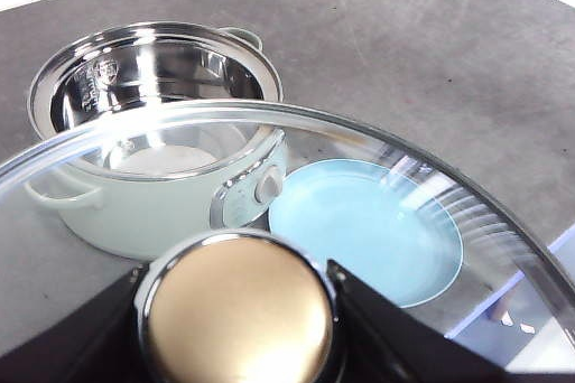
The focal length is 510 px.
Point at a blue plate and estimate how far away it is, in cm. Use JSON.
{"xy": [354, 213], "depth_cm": 52.8}
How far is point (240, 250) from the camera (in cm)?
10.8
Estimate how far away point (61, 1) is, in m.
0.858
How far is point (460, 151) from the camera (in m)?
0.632
